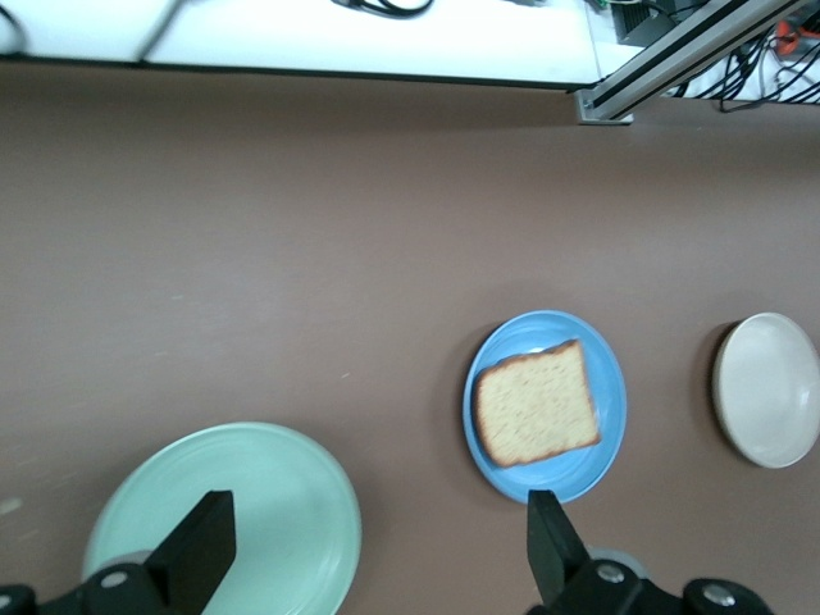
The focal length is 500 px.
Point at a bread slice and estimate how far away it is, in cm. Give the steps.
Location: (533, 406)
Edge pixels: (520, 355), (548, 458)
Span in the image = √((548 - 520)² + (458 - 355)²) = 107 px
Physical span ≈ 10.9 cm
Depth = focal length · physical span / span in the image = 500 · 10.9 / 107 = 50.9 cm
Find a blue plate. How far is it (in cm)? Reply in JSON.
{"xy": [570, 473], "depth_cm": 53.2}
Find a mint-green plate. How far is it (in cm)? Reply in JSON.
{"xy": [295, 499], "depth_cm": 42.9}
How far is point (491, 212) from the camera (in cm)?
54.8
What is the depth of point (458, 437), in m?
0.50
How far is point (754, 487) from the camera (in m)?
0.65
